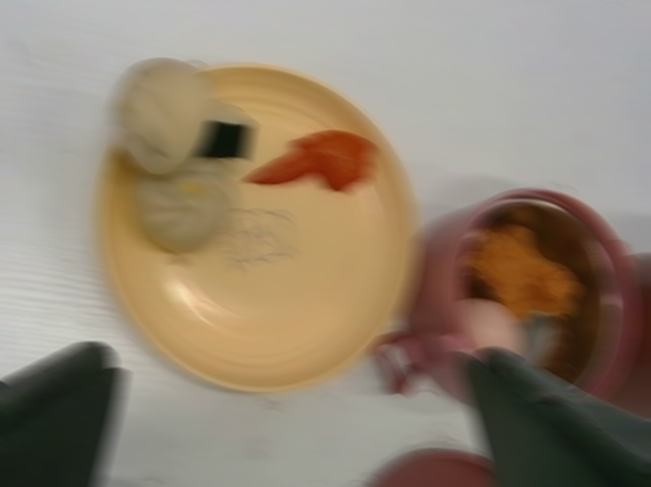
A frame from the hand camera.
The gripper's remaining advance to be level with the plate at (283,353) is thirteen centimetres.
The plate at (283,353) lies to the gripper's left.
